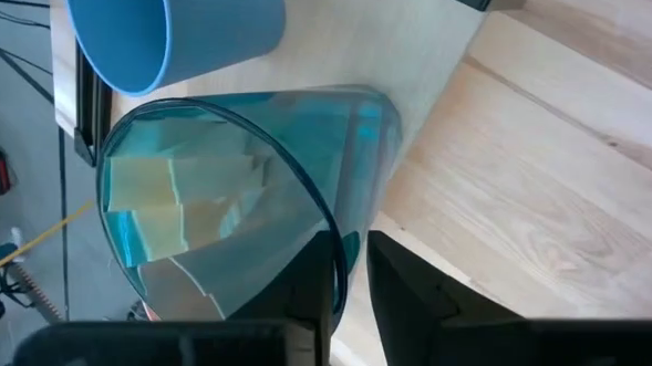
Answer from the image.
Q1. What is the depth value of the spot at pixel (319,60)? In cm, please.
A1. approximately 24.2 cm

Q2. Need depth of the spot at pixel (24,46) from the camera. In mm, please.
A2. approximately 2364 mm

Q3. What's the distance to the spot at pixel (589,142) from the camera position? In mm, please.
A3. approximately 303 mm

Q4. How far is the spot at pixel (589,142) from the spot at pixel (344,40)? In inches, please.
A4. approximately 9.0 in

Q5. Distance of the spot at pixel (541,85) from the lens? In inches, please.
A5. approximately 12.1 in

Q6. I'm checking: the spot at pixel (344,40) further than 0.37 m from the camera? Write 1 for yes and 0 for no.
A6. 0

